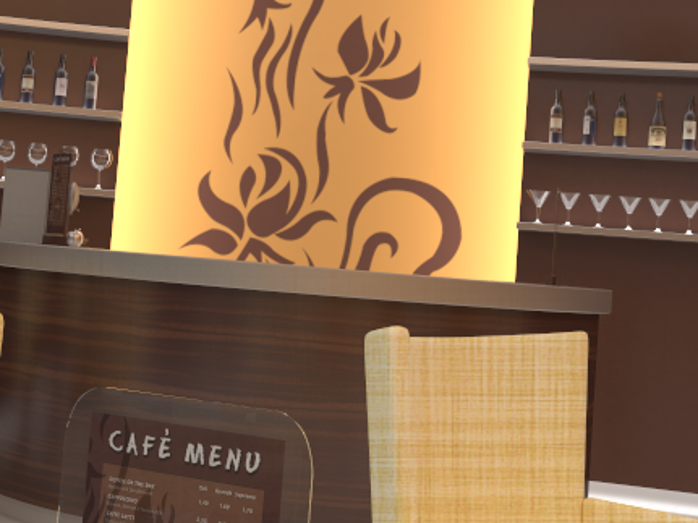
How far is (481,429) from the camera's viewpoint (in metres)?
3.06

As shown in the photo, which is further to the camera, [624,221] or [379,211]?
[379,211]

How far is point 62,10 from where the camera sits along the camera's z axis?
7.74 metres

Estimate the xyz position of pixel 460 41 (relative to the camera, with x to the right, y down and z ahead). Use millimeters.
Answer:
(667, -1316, 8562)

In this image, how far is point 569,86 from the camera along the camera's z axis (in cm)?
776

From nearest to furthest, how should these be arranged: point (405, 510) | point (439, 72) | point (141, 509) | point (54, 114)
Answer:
point (141, 509), point (405, 510), point (54, 114), point (439, 72)

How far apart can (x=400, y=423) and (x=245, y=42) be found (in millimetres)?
6246

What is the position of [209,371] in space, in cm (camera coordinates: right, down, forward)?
(-52, 40, 534)

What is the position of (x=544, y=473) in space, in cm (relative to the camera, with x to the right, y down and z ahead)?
(41, 44, 309)

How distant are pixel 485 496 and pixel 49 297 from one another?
3000 mm

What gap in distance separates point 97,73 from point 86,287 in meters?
2.54

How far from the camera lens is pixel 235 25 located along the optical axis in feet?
28.2

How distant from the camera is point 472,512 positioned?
119 inches

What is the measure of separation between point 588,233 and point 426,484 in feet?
15.5

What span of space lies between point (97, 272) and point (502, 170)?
367cm

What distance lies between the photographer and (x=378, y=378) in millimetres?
2626

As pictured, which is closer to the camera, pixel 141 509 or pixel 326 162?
pixel 141 509

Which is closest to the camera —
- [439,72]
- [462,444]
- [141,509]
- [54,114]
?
[141,509]

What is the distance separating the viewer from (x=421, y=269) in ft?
28.1

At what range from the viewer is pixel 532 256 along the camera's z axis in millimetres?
7779

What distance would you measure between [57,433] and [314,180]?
3.34m

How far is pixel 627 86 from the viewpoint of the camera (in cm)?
770

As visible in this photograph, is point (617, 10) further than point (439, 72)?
No
